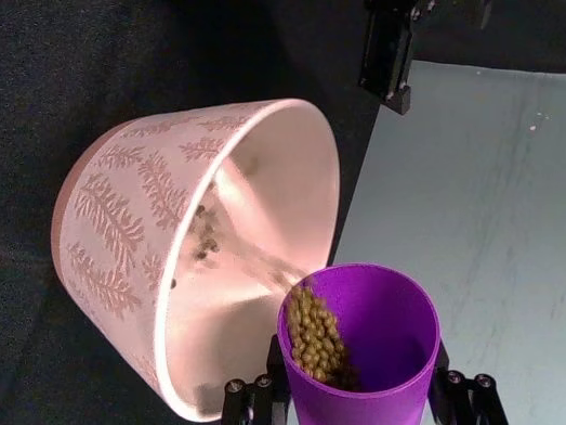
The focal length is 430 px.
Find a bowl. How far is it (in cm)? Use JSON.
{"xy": [112, 217], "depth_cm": 14.3}
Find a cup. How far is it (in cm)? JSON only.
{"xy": [376, 325], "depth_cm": 16.4}
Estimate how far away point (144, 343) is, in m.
0.131
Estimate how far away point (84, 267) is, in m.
0.151
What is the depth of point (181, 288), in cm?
23.0
